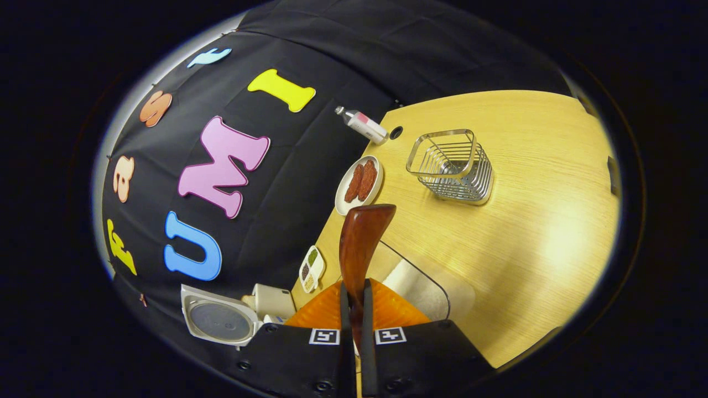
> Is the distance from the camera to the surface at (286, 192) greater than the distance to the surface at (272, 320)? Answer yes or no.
Yes
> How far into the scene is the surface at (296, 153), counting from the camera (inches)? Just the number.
24.5
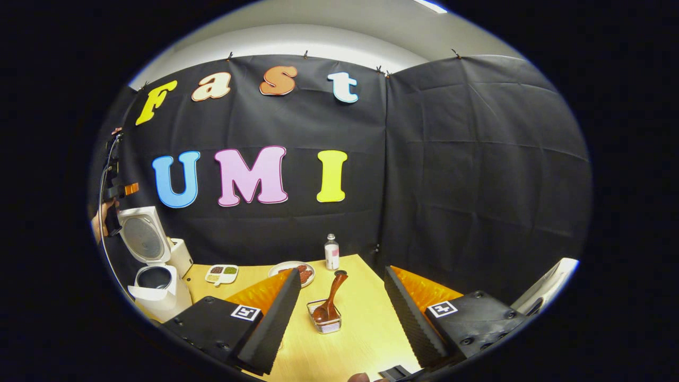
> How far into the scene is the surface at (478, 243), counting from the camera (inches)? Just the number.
22.4
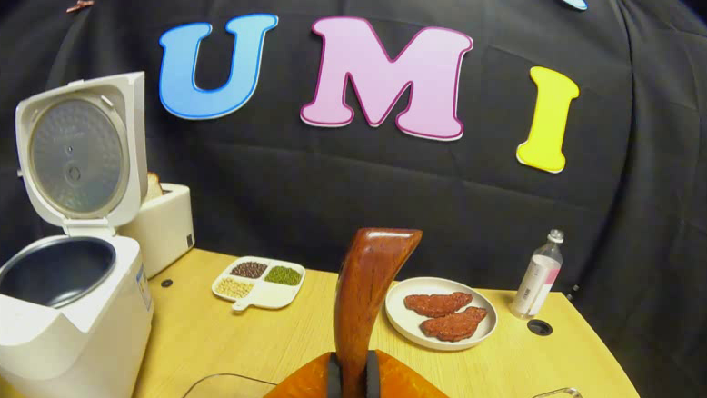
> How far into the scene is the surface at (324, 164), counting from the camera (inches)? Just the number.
24.8
